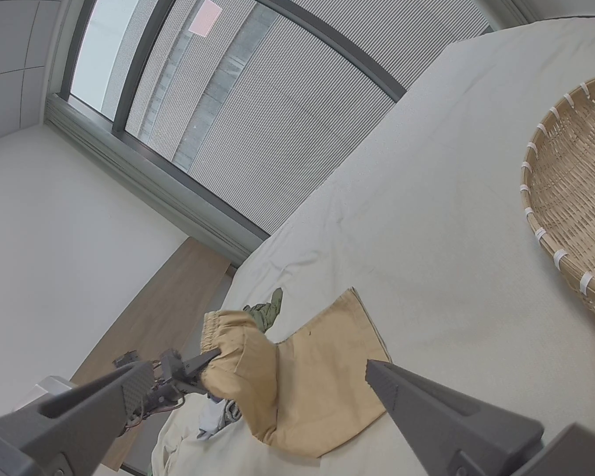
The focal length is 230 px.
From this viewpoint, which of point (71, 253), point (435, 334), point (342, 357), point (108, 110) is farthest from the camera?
point (108, 110)

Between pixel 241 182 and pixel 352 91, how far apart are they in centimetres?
103.5

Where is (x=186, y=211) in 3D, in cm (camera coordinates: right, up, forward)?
(-84.5, 21.4, 160.6)

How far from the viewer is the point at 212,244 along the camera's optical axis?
169.2 centimetres

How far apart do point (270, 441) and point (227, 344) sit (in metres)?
0.187

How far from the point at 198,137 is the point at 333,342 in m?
1.730

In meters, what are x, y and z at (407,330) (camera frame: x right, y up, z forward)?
(0.159, -0.126, 0.296)

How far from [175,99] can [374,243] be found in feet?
5.764

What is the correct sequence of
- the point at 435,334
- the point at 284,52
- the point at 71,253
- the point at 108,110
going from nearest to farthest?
the point at 435,334 → the point at 71,253 → the point at 284,52 → the point at 108,110

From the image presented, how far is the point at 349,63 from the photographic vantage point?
1225 mm

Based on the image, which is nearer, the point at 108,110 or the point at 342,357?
the point at 342,357

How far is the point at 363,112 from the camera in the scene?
137.4 cm

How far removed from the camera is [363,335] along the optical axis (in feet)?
1.167

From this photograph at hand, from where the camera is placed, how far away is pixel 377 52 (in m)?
1.088

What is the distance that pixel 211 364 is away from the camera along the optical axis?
1.059ft

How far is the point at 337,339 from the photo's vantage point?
0.391 metres

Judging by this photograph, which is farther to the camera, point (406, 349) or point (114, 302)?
point (114, 302)

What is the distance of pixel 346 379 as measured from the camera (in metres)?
0.314

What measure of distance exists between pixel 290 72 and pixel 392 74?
0.622m

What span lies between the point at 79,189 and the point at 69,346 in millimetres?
1221

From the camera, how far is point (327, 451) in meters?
0.234

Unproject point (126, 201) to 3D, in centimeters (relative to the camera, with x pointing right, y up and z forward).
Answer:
(-135.2, 31.2, 148.8)
